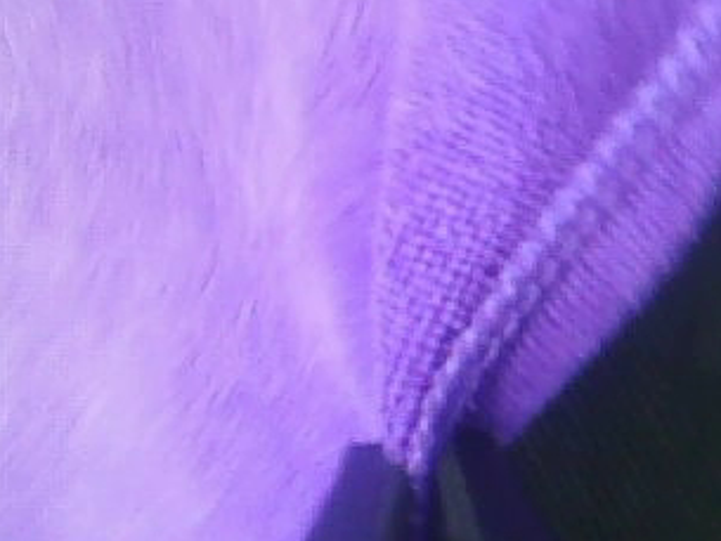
Operator: what is distance of point (469,461) to the camera
Answer in mm. Digits only.
Robot: 109
Operator: what is distance of point (159,525) to the camera
Answer in mm. Digits only.
Robot: 169
Operator: what is distance of point (171,487) to the camera
Answer in mm. Digits only.
Robot: 168
Operator: what is distance of point (707,329) to the camera
Answer in mm. Digits only.
Robot: 154
